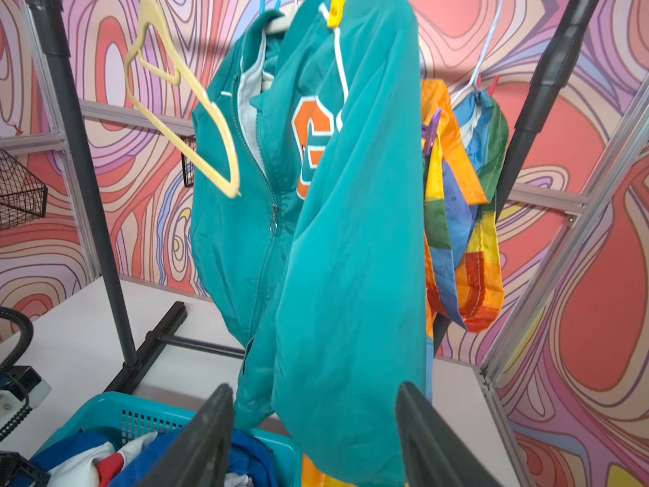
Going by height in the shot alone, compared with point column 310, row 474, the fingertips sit higher.
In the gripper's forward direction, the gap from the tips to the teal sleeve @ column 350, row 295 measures 10.4 cm.
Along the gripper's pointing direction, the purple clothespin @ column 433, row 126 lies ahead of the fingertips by 18.0 cm.
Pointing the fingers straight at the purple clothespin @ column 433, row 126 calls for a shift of 9.6 cm right and 6.8 cm up.
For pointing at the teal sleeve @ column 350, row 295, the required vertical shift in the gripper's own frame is down.
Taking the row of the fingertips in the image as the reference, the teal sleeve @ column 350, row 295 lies above it.
